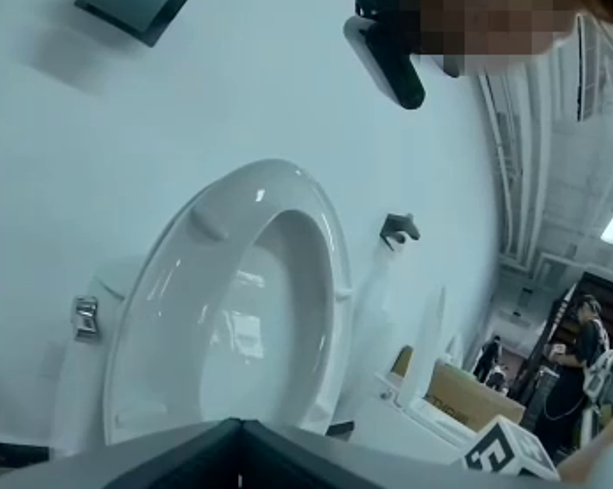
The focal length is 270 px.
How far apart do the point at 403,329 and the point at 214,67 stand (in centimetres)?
155.4

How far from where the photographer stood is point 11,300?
0.273 m

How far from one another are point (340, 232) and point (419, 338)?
832mm

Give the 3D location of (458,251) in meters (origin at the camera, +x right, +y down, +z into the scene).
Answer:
(1.160, 0.024, 2.028)

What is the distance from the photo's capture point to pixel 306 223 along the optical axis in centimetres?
36.0

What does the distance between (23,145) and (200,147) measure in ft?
1.068

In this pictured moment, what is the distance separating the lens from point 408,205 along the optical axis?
1.226 meters

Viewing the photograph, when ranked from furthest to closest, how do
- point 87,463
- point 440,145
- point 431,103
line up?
point 440,145 → point 431,103 → point 87,463

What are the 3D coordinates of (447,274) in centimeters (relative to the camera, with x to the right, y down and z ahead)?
(103.7, 18.9, 194.0)

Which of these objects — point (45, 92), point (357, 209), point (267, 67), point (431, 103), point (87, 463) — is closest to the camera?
point (87, 463)

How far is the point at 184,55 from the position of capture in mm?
452

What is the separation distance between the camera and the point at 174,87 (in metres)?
0.449

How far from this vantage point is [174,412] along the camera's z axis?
7.43 inches

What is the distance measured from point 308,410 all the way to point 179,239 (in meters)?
0.315

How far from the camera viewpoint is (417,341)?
1032mm

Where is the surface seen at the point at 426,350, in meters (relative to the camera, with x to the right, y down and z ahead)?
(0.495, 0.400, 1.017)

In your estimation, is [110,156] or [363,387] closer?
[110,156]

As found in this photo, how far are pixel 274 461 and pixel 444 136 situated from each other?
1.662 meters

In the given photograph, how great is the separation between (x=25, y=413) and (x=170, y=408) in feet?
1.608

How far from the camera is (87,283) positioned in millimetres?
376

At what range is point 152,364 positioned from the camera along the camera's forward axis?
179mm

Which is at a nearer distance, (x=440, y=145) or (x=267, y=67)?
(x=267, y=67)

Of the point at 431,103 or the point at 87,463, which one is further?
the point at 431,103
